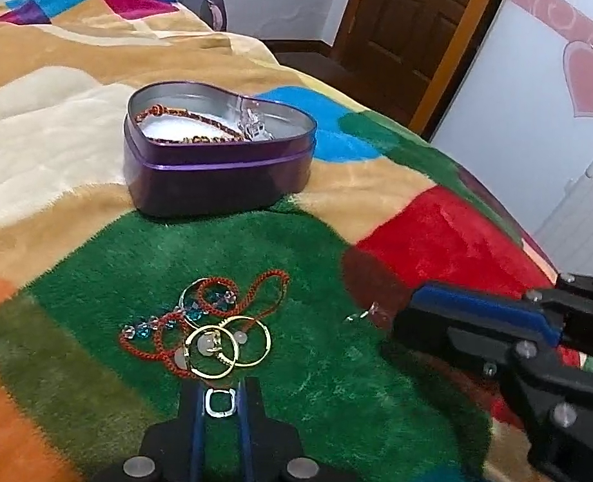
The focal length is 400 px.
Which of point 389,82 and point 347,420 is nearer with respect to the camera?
point 347,420

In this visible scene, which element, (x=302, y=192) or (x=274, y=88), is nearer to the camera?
(x=302, y=192)

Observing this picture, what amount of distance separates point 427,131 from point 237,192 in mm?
1169

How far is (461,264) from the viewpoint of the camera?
0.650 ft

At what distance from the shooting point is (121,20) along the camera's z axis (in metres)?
0.533

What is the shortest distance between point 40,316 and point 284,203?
0.396 feet

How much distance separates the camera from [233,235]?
0.561ft

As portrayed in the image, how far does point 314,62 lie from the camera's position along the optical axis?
2.007 m

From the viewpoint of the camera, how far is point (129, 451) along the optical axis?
0.301 ft

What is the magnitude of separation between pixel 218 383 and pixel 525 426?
0.315 feet

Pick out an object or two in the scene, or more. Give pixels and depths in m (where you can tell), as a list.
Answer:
- open purple heart tin (220, 167): 0.160 m
- small silver ring (221, 402)

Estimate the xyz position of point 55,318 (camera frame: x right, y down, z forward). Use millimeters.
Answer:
(-83, 25, 117)

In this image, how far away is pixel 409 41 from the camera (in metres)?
1.720

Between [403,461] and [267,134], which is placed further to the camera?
[267,134]

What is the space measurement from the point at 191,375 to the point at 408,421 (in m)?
0.078

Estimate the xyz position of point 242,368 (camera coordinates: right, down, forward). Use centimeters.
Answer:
(-1.7, 4.3, 12.7)

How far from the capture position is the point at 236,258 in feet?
0.532

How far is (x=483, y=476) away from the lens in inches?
4.61
